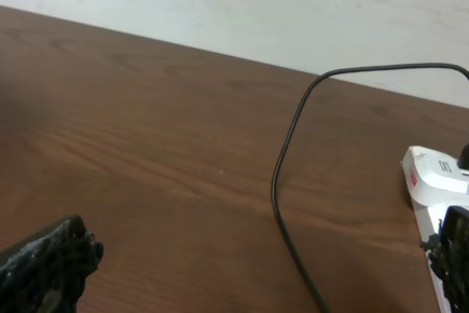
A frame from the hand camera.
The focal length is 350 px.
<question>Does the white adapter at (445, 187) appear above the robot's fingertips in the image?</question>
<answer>Yes.</answer>
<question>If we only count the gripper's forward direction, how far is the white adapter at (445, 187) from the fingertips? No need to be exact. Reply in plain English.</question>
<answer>About 0.19 m along the axis.</answer>
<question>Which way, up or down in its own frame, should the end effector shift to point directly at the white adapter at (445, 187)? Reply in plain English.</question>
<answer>Move the gripper down.</answer>
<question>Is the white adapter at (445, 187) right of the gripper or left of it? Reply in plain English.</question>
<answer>From what I can see, right.</answer>
